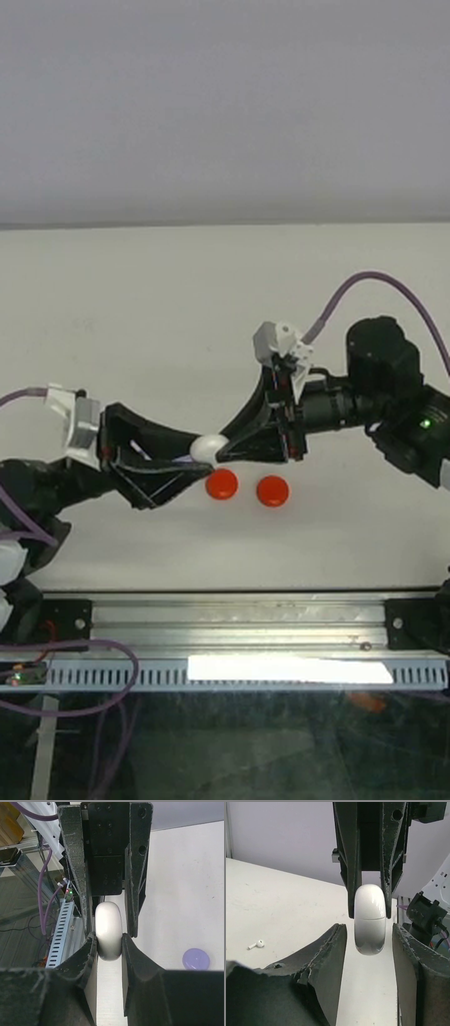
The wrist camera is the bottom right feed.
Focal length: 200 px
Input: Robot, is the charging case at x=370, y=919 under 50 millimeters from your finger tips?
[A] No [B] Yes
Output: B
